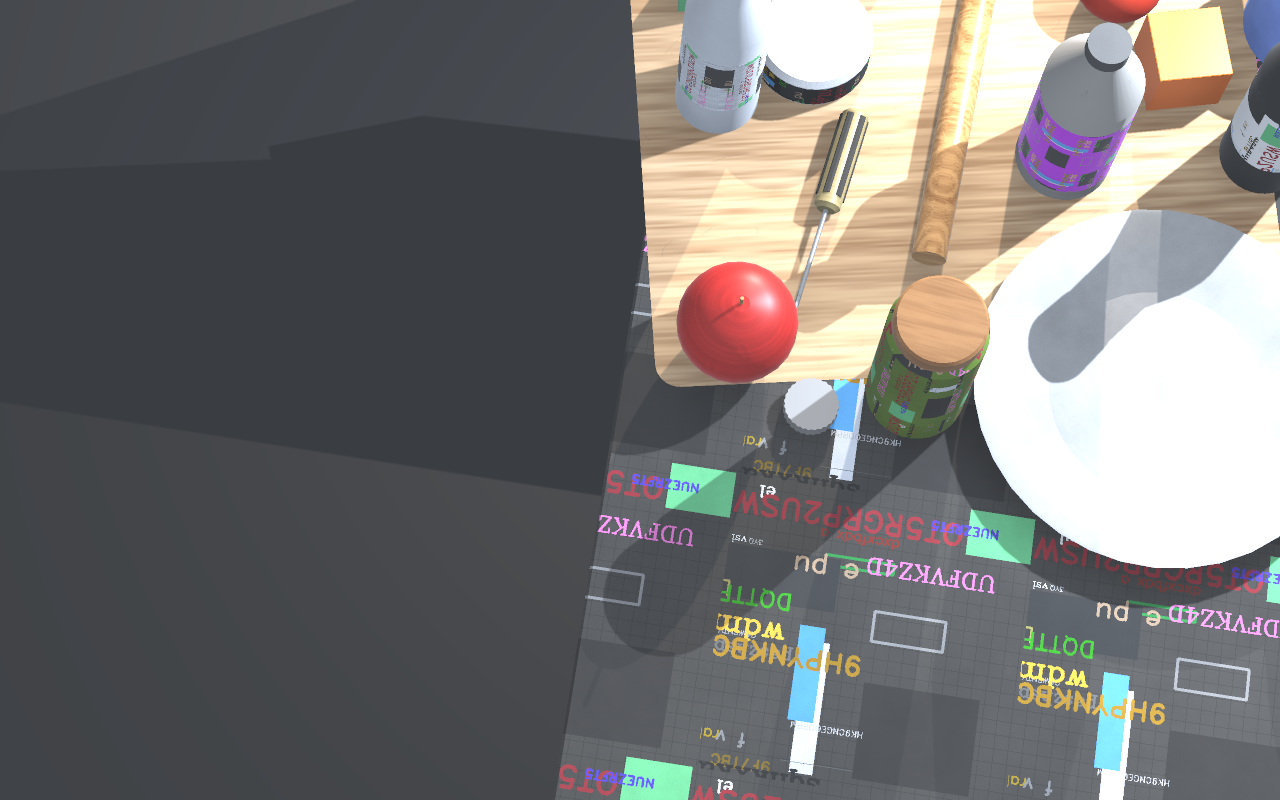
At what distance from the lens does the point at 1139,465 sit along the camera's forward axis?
7.247 feet

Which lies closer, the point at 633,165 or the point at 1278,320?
the point at 1278,320

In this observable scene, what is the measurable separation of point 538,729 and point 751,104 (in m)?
0.815

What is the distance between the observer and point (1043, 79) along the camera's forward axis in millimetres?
2162

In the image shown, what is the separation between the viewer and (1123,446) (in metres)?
2.213

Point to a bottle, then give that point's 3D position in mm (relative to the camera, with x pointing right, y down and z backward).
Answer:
[1080, 113], at (297, -193, -2144)

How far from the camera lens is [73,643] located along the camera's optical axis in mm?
2881

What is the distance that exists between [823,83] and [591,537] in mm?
778

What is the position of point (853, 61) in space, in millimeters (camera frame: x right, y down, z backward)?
(152, -241, -2264)

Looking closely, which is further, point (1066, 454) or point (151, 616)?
point (151, 616)

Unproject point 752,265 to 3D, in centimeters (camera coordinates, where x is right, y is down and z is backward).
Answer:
(7.7, -9.2, -218.3)

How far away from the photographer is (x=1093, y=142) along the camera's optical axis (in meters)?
2.175

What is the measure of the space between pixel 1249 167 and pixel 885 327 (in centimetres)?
32.9

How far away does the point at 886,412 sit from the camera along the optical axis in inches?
85.91

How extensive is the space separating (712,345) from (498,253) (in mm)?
881

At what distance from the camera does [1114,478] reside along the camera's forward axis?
7.235 feet

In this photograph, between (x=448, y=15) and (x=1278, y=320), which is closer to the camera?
(x=1278, y=320)

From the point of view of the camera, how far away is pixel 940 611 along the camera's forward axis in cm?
217.5

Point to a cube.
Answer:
[1184,58]
